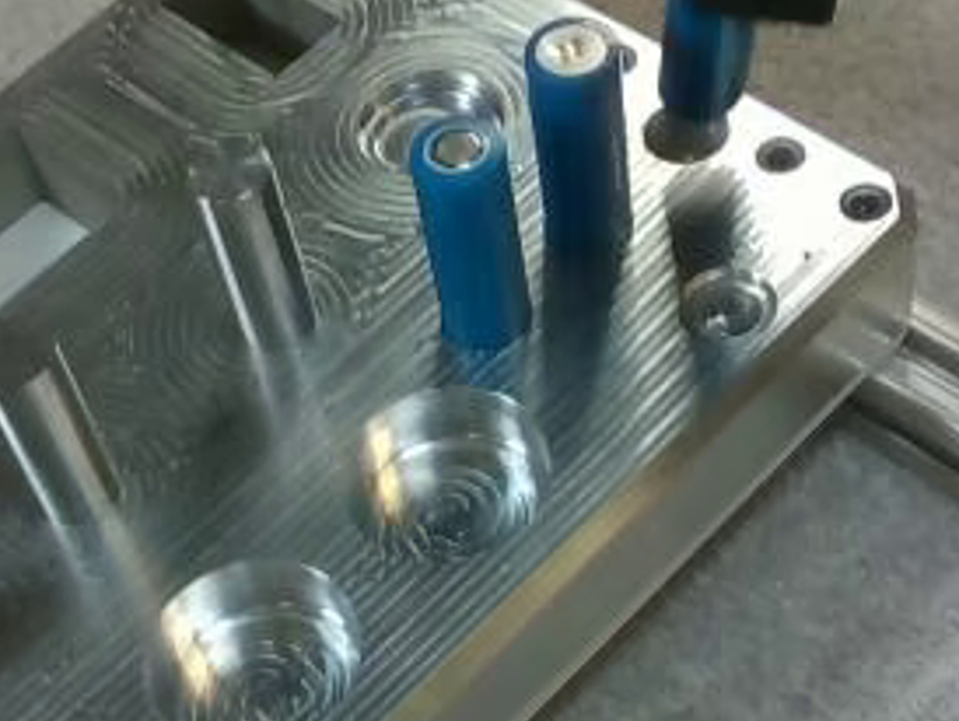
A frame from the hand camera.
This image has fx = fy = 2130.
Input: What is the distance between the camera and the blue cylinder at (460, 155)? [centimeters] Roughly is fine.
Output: approximately 38 centimeters
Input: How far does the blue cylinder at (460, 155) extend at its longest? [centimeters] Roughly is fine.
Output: approximately 5 centimeters
